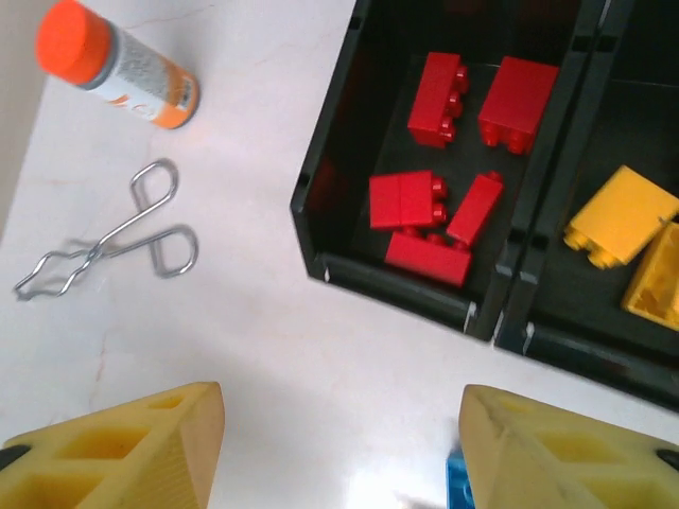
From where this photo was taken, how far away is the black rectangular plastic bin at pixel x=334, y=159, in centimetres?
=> Around 24.1cm
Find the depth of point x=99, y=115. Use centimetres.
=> Around 41.7cm
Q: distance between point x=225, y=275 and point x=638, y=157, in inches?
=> Around 11.4in
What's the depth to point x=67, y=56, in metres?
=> Around 0.275m
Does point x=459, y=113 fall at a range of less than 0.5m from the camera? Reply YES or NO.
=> YES
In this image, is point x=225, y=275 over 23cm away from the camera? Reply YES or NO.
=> YES
